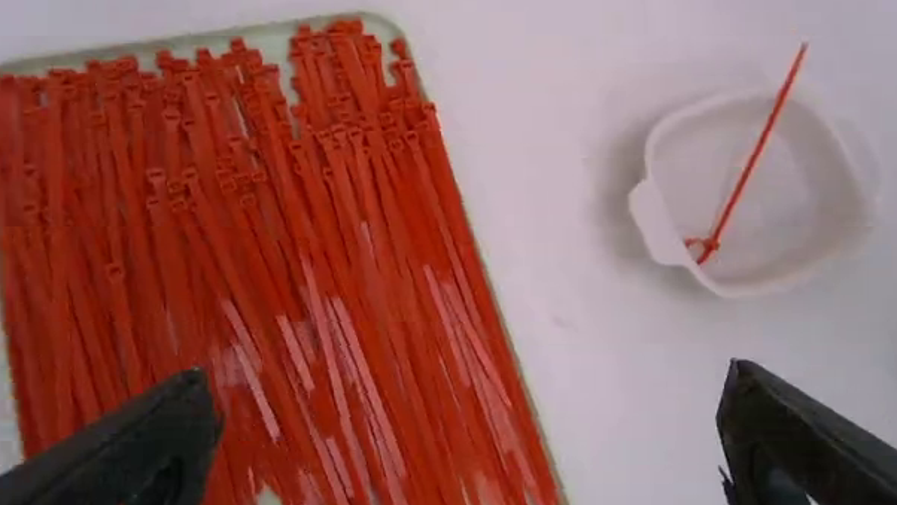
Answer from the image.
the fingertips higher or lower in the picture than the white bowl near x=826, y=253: lower
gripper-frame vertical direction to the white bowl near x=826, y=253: down
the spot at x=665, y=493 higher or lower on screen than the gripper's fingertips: lower
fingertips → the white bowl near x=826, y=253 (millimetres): 436
